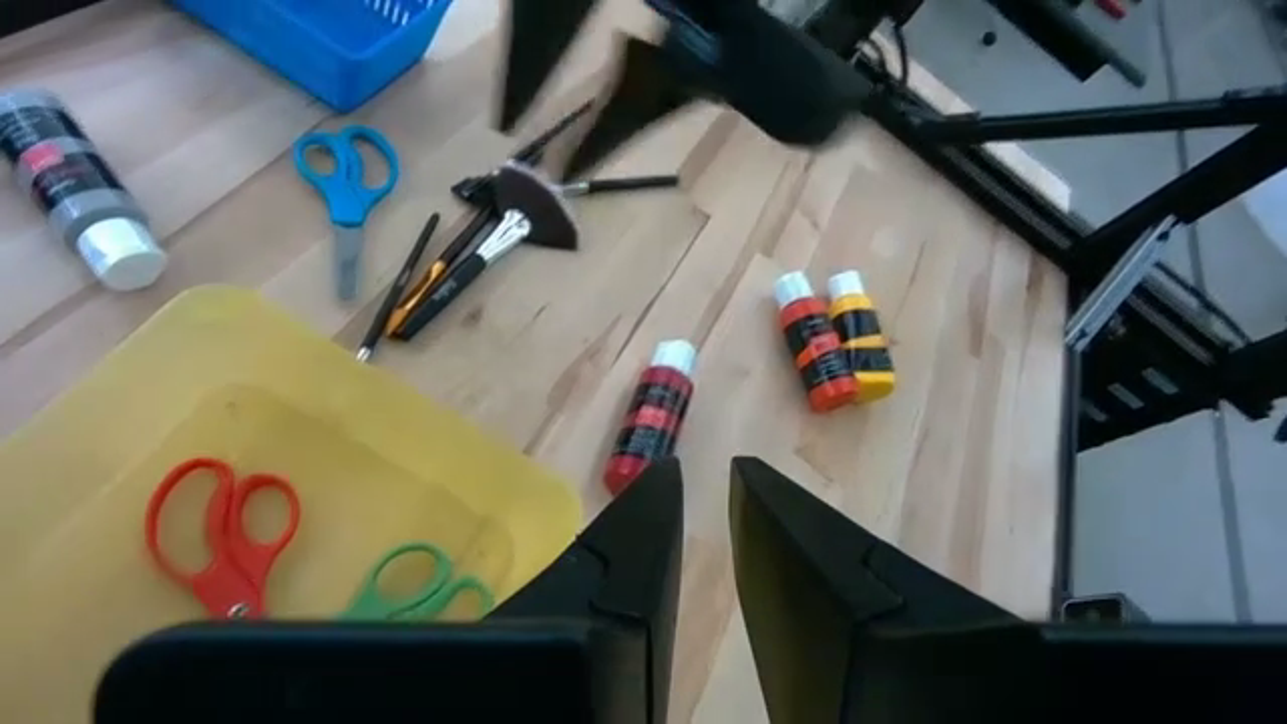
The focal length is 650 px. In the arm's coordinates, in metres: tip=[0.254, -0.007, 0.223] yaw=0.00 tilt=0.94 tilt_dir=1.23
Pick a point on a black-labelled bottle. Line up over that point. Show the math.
Black-labelled bottle: at (73, 171)
Going straight down, the gripper lands at: (457, 641)
Gap right in the image ≈ -0.201 m
Gap up in the image ≈ 0.182 m
Image right, in the arm's axes = (cos(yaw), sin(yaw)) = (cos(0.00), sin(0.00)) = (1.000, 0.000)
Image up, in the arm's axes = (-sin(yaw), cos(yaw)) = (0.000, 1.000)
Move = gap right × image right + gap up × image up = -0.201 × (1.000, 0.000) + 0.182 × (0.000, 1.000) = (-0.201, 0.182) m
New position = tip + move = (0.254, -0.007) + (-0.201, 0.182) = (0.053, 0.175) m
Distance to move = √((-0.201)² + 0.182²) = 0.271 m
Lined up to begin with (within 0.02 m)? 0.271 ≥ 0.02, so no
